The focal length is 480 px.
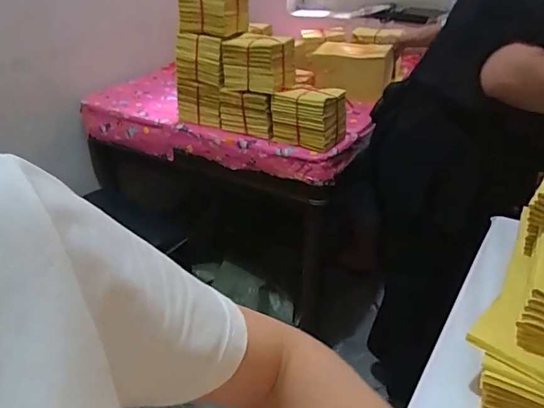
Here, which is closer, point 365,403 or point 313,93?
point 365,403

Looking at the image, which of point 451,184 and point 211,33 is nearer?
point 451,184

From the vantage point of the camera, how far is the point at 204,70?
1400 mm

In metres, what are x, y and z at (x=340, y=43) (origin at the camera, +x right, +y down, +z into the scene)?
(0.247, -0.583, 1.757)

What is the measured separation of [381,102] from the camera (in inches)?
50.43

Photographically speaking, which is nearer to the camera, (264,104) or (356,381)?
(356,381)

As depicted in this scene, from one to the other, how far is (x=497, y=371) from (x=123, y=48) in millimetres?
1522

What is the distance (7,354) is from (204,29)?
129.4 cm

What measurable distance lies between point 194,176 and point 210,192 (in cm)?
7.7

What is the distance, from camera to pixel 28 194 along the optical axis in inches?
7.67

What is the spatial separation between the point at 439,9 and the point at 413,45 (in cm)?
39.5

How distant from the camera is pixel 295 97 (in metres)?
1.269

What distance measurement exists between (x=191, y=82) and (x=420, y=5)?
1.149 meters

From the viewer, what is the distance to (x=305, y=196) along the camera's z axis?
1.337 m

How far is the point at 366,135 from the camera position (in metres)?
1.413

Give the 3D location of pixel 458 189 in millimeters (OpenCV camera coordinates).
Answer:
(409, -33, 1080)

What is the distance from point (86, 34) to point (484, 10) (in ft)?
4.338

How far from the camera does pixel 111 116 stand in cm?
164.9

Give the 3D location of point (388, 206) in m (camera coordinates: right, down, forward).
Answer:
(0.287, 0.005, 1.208)

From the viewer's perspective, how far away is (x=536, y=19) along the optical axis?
0.994m

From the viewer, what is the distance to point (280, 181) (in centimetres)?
136.4

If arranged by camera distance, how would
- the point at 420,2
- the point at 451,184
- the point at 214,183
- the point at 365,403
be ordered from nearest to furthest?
1. the point at 365,403
2. the point at 451,184
3. the point at 214,183
4. the point at 420,2

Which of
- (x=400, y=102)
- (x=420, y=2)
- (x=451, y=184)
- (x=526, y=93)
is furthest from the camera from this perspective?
(x=420, y=2)
